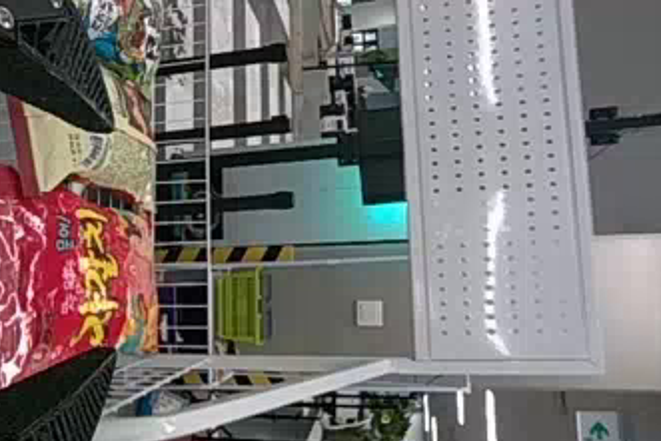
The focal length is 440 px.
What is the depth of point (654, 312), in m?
1.866
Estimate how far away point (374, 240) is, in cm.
216.7
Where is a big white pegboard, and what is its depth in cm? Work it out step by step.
Position in the image: (490, 80)
Edges: (407, 191), (586, 180)
Size in pixels = sqrt((586 - 407)^2 + (191 - 180)^2) = 179 px
Actual size: about 19.7 cm
Distance from the camera = focal length * actual size / size in pixels = 440 * 19.7 / 179 = 48.4 cm
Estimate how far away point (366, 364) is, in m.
0.476
